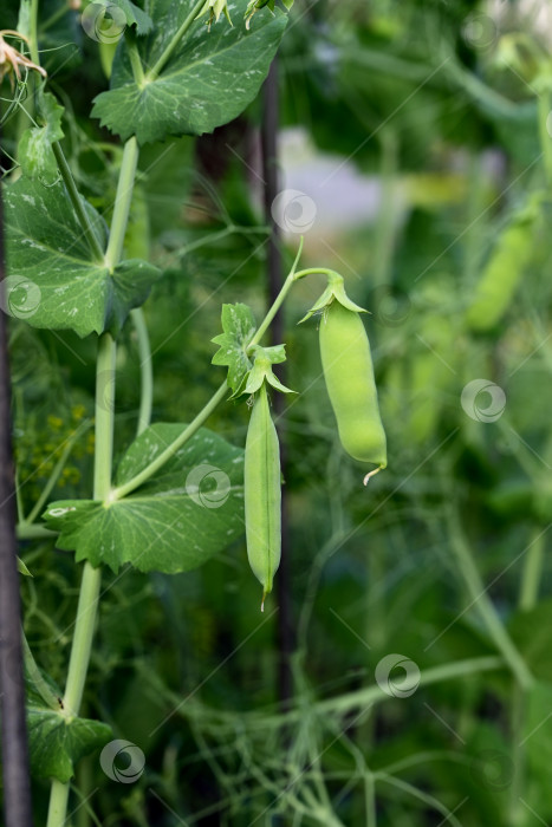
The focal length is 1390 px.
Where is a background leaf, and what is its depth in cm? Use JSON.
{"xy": [65, 266], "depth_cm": 44.1}
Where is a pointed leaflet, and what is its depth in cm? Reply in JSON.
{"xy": [162, 507], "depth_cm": 45.0}
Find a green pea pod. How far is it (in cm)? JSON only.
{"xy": [262, 493], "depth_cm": 40.3}
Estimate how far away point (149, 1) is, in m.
0.432
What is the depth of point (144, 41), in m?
0.438
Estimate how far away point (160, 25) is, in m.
0.437
